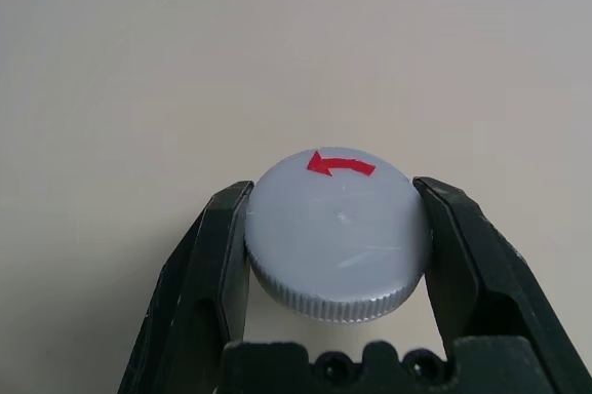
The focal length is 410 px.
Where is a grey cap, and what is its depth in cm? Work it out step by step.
Pixel: (336, 242)
Edges: (246, 234), (428, 234)
Apparent size = 428 − 246 = 182 px
True size ≈ 4.8 cm
Distance = focal length × true size / apparent size = 410 × 4.8 / 182 = 10.8 cm
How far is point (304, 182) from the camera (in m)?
0.11
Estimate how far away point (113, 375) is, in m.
0.15
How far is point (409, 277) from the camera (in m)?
0.10
